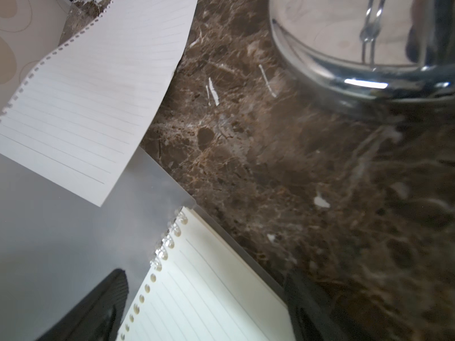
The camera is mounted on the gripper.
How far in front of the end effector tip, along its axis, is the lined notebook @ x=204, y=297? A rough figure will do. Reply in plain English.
About 1 cm.
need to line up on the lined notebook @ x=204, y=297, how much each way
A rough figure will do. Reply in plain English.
Roughly 0 cm left and 3 cm down.
